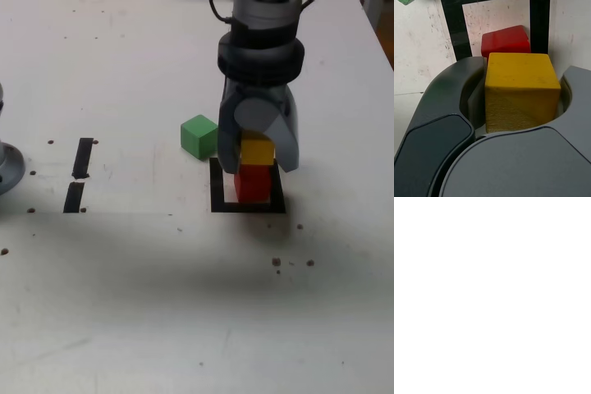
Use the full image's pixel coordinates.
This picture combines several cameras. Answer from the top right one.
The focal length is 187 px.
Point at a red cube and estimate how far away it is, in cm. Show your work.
Pixel: (505, 42)
Opposite edges: (481, 45), (527, 38)
Apparent span = √((527 − 481)² + (45 − 38)²) = 47 px
Actual span ≈ 3.8 cm
Depth = focal length × actual span / apparent span = 187 × 3.8 / 47 = 15.1 cm
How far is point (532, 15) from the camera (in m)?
0.17
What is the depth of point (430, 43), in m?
0.19
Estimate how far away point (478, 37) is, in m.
0.18
